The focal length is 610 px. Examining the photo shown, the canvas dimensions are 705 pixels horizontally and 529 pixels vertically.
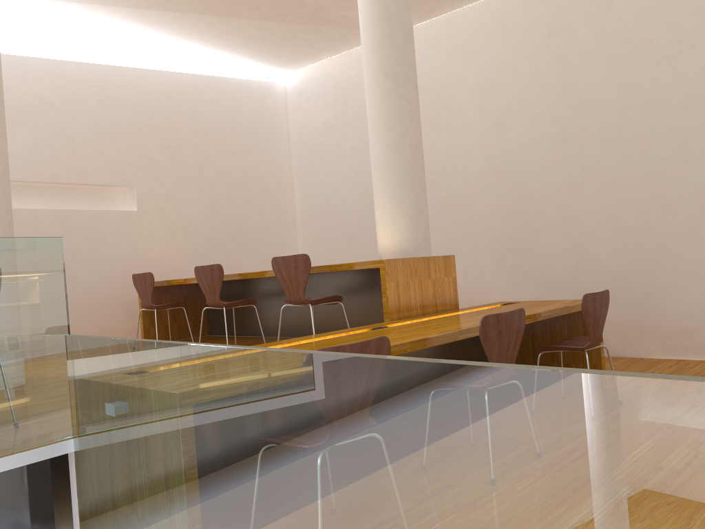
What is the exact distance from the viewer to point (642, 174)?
5095 mm

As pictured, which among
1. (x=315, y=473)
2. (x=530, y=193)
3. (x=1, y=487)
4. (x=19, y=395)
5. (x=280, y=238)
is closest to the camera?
(x=315, y=473)

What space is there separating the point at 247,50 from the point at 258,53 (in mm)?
160

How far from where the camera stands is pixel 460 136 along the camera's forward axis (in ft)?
20.7

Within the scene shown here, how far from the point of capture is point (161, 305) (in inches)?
214

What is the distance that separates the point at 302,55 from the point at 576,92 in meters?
3.40

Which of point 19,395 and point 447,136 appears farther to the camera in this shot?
point 447,136

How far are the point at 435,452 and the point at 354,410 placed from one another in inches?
7.6

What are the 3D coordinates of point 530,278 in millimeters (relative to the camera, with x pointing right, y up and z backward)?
(1700, -135, -5834)

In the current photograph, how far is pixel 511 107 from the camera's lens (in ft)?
19.3

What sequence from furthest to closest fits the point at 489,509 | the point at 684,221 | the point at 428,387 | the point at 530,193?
1. the point at 530,193
2. the point at 684,221
3. the point at 428,387
4. the point at 489,509

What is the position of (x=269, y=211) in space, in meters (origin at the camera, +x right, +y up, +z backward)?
(-1.06, 0.67, -7.80)

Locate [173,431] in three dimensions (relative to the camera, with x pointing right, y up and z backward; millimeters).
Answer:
(-490, -458, -1674)

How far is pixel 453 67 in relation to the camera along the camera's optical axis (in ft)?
20.7

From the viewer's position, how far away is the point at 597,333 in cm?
353

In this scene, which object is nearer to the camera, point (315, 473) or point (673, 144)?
point (315, 473)

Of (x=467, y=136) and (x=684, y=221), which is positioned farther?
(x=467, y=136)

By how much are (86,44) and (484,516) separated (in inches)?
265

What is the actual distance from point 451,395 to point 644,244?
15.7ft

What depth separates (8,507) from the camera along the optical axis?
2.37 metres

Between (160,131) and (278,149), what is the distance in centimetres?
168

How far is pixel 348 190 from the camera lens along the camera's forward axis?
743cm

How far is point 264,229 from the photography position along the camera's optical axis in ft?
25.3
